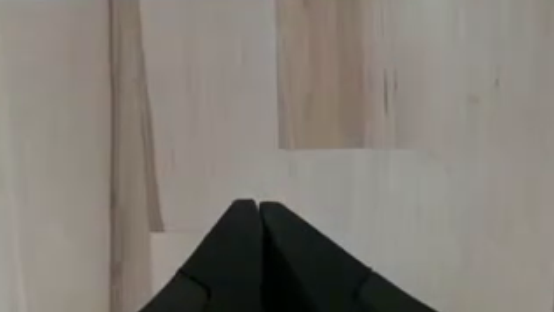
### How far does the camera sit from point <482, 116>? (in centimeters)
19.0

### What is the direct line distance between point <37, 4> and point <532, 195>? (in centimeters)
17.5

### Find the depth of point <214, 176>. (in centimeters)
19.5

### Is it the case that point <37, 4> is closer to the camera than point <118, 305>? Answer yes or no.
Yes

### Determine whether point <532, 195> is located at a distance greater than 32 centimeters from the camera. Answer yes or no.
No

